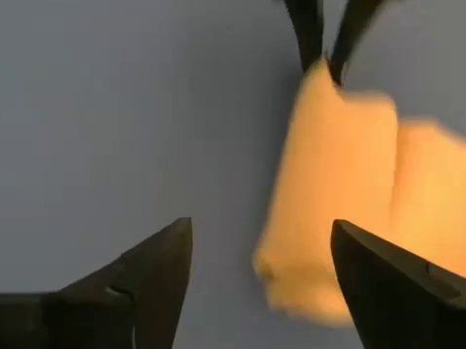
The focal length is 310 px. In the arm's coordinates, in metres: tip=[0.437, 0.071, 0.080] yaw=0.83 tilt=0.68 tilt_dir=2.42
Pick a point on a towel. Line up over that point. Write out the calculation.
Towel: pixel (339, 165)
Spot straight below the gripper: (253, 250)
Error right in the picture ≈ 0.047 m
Error up in the picture ≈ 0.045 m
Picture right, in the arm's axes = (cos(yaw), sin(yaw)) = (cos(0.83), sin(0.83)) = (0.675, 0.738)
Picture up, in the arm's axes = (-sin(yaw), cos(yaw)) = (-0.738, 0.675)
Move = error right · picture right + error up · picture up = 0.047 · (0.675, 0.738) + 0.045 · (-0.738, 0.675) = (-0.001, 0.065) m
Goal = tip + move = (0.437, 0.071) + (-0.001, 0.065) = (0.436, 0.136) m
Distance to move = √((-0.001)² + 0.065²) = 0.065 m
Lined up to begin with (within 0.02 m)? 0.065 ≥ 0.02, so no
